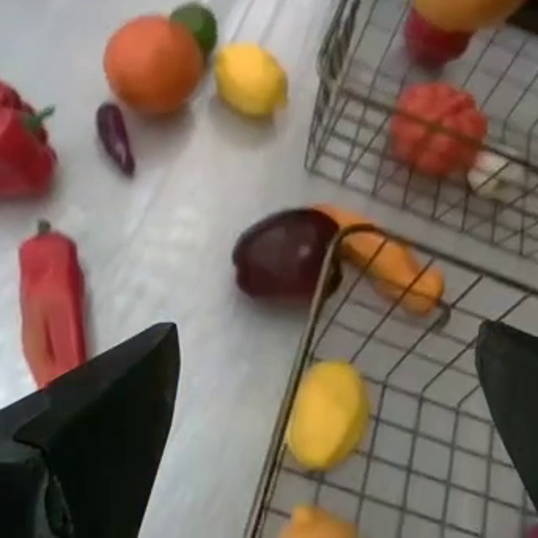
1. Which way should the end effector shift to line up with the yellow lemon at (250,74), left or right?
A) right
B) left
B
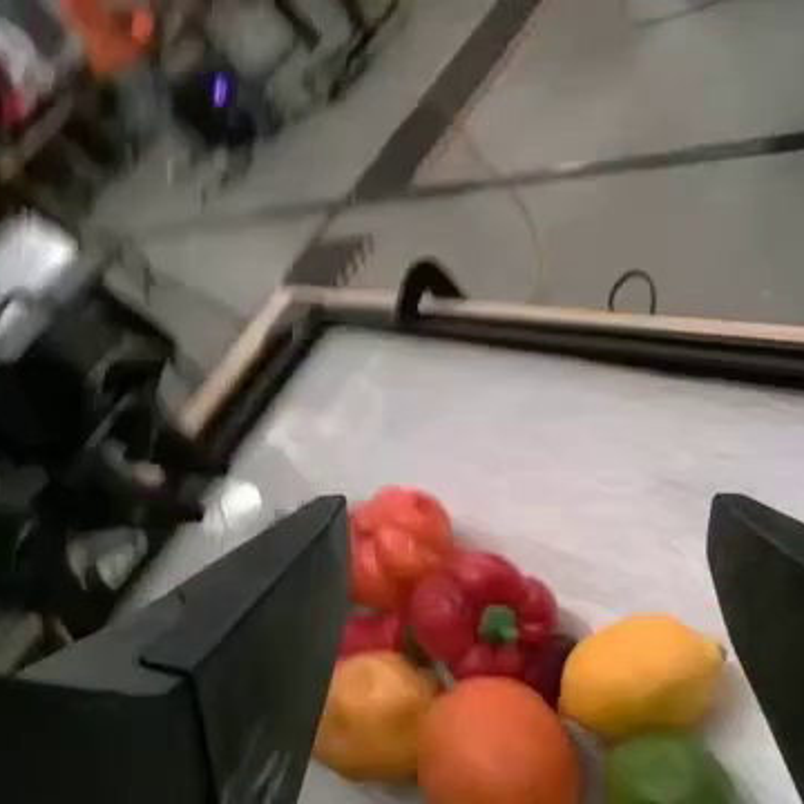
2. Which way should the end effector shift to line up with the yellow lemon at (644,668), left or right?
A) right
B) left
A
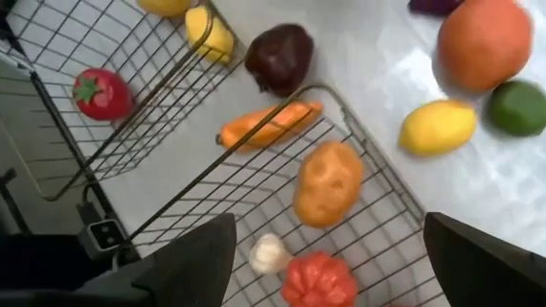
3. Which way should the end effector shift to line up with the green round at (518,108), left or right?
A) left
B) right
B
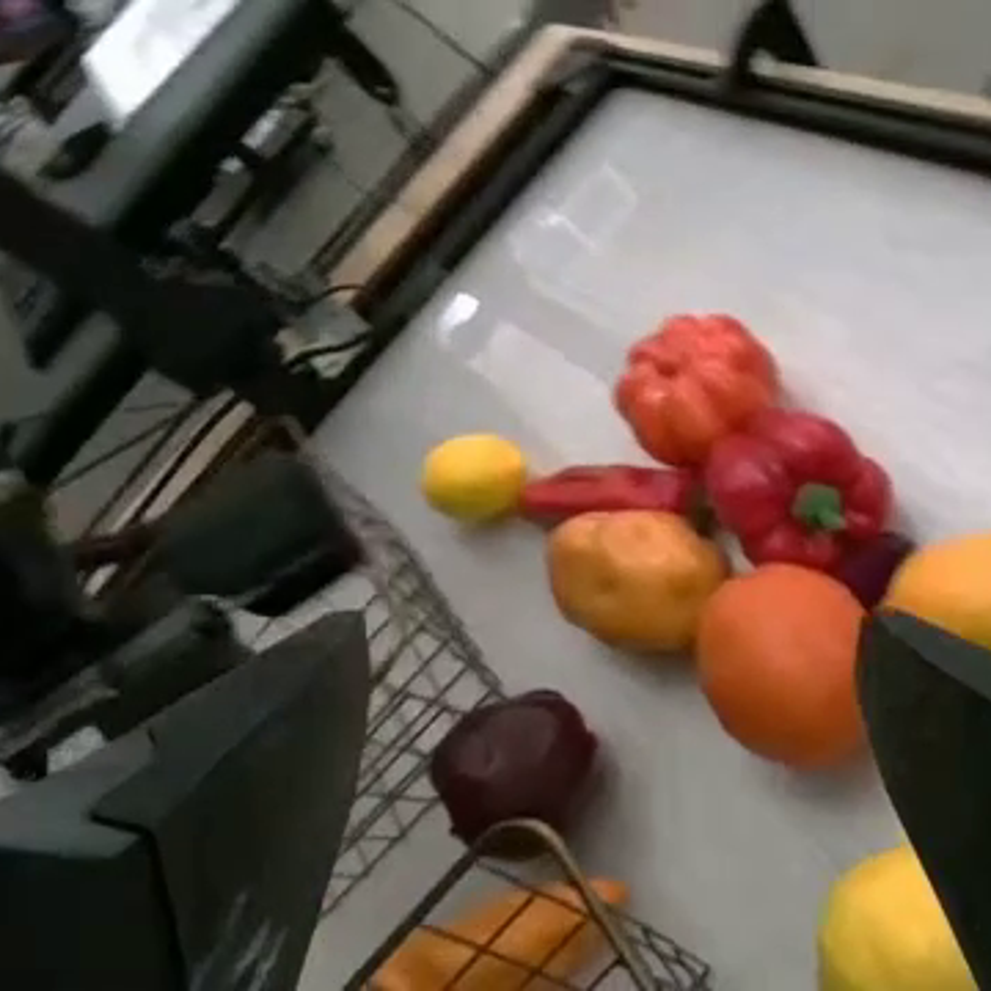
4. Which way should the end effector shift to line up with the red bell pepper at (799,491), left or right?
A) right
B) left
A
